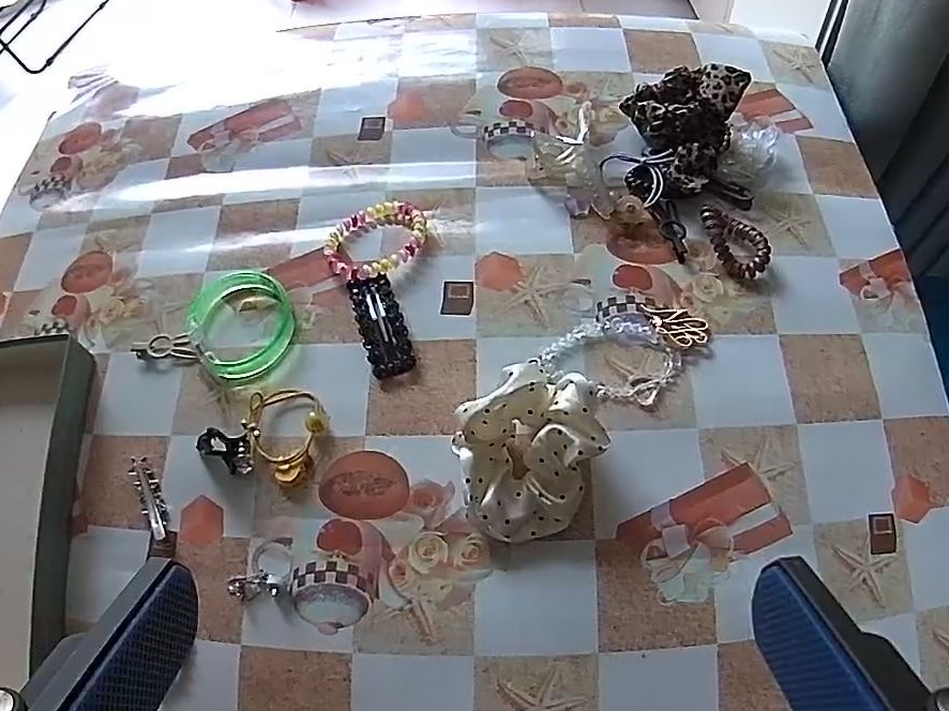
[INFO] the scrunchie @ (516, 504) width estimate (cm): 8
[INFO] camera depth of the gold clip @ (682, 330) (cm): 40
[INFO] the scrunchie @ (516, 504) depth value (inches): 14
